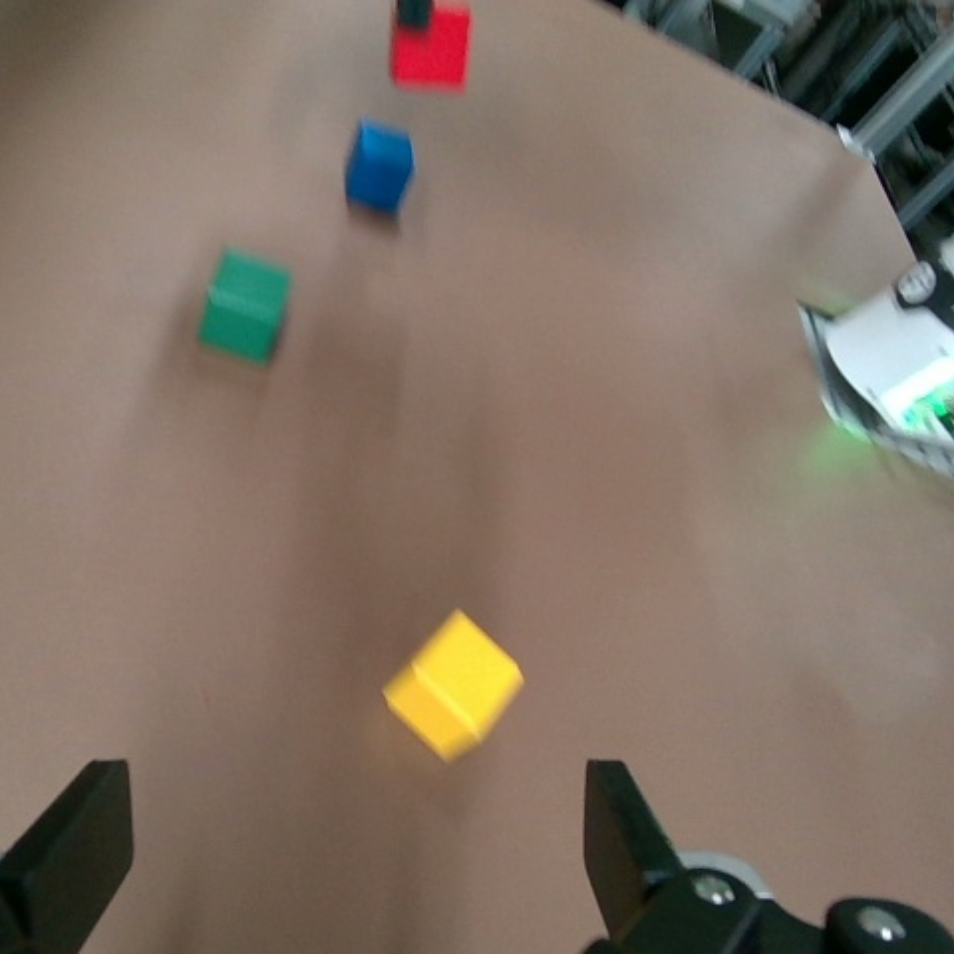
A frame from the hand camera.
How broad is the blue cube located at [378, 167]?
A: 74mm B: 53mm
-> B
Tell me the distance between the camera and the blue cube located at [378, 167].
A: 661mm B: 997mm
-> A
